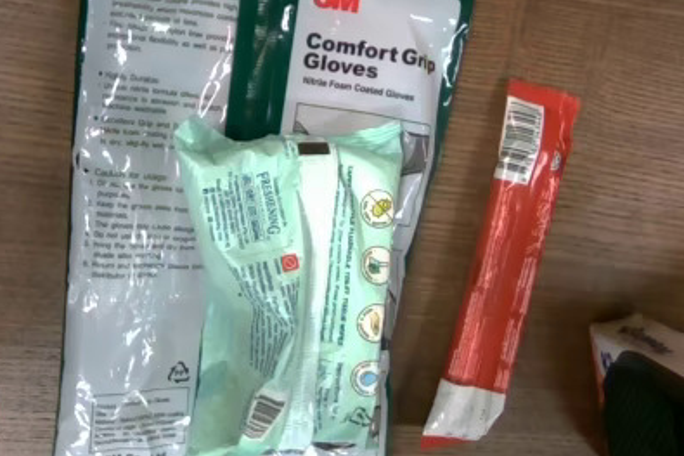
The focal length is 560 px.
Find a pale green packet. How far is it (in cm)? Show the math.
Position in the image: (293, 193)
Endpoints: (288, 136), (288, 448)
Size in pixels = 448 - 136 = 312 px
Physical size ≈ 10.9 cm
Distance = focal length · physical size / size in pixels = 560 · 10.9 / 312 = 19.6 cm
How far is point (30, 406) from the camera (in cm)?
8.6
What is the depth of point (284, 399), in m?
0.181
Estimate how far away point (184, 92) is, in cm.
19.4
